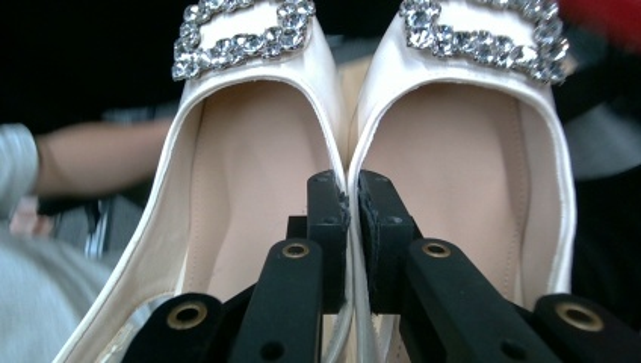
sensor-to-crystal buckles at [242, 35] distance: 13.1 cm.
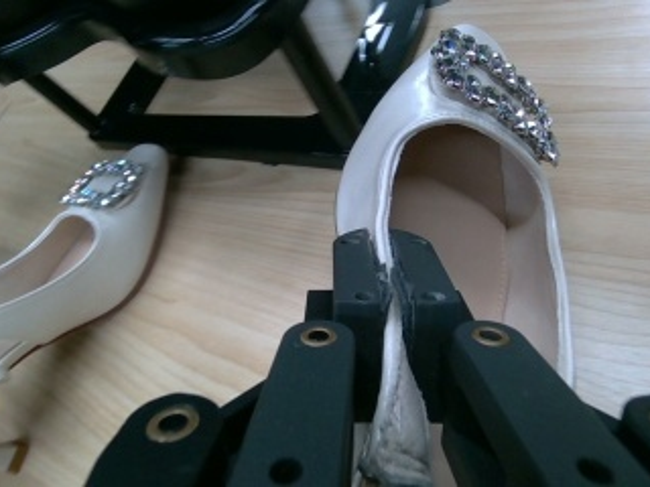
sensor-to-point [334, 358] distance: 6.7 cm.
